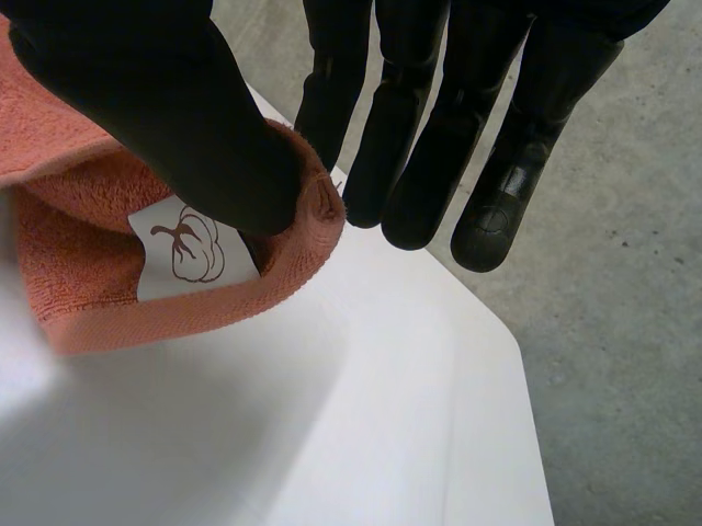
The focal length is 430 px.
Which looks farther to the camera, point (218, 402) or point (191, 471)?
point (218, 402)

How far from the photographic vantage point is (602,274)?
2.121 feet

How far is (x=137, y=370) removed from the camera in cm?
20.2

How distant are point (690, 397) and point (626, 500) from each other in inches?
8.91

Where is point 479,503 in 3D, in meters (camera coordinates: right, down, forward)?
(0.099, 0.182, 0.319)

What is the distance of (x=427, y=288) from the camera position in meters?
0.558

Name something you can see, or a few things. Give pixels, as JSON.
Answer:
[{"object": "white label", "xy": [188, 249]}]

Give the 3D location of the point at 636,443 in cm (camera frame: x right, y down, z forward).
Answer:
(48.1, 30.6, 71.1)

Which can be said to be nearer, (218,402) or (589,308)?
(218,402)

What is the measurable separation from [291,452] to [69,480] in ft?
0.350

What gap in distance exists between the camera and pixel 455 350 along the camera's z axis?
479 mm

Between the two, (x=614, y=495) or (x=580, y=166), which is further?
(x=614, y=495)

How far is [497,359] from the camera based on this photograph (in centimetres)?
55.9

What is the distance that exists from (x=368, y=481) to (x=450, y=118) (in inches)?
8.50

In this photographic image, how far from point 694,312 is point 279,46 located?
743 millimetres

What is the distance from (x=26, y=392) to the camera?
16.4 cm

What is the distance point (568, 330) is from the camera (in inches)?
27.01

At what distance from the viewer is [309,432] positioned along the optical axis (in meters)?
0.250
